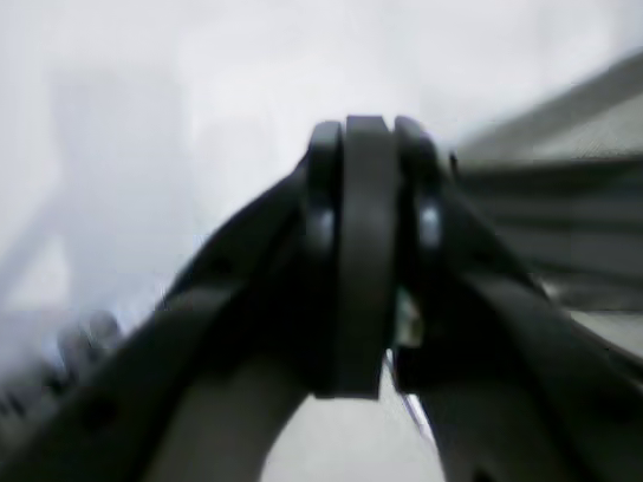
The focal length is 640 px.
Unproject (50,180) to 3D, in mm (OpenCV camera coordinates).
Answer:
(-92, -21, 223)

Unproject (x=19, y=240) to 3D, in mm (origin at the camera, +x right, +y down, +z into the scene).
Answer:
(-103, 0, 225)

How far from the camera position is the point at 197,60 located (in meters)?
0.224

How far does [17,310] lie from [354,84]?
0.144 m

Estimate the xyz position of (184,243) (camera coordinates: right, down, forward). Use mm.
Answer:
(-49, 1, 238)

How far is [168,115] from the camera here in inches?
8.89

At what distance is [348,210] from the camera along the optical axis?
95mm

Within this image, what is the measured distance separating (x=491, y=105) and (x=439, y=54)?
31 millimetres

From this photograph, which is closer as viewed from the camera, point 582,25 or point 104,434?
point 104,434

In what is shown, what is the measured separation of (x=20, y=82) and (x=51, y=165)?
1.13 inches

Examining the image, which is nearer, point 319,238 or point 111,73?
point 319,238

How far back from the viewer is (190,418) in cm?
6.8

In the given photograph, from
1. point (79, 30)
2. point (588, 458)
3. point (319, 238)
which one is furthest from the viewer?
point (79, 30)

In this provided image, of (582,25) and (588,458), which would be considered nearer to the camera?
(588,458)

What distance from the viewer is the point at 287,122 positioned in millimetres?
236

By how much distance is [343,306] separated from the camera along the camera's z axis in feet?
0.322

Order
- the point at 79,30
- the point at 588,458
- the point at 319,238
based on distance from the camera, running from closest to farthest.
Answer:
the point at 588,458 < the point at 319,238 < the point at 79,30

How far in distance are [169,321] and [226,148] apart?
0.533 ft

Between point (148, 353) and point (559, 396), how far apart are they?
44 millimetres

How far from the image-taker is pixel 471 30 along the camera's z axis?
243 millimetres

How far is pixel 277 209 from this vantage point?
98 millimetres

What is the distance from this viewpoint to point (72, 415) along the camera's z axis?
6.5cm
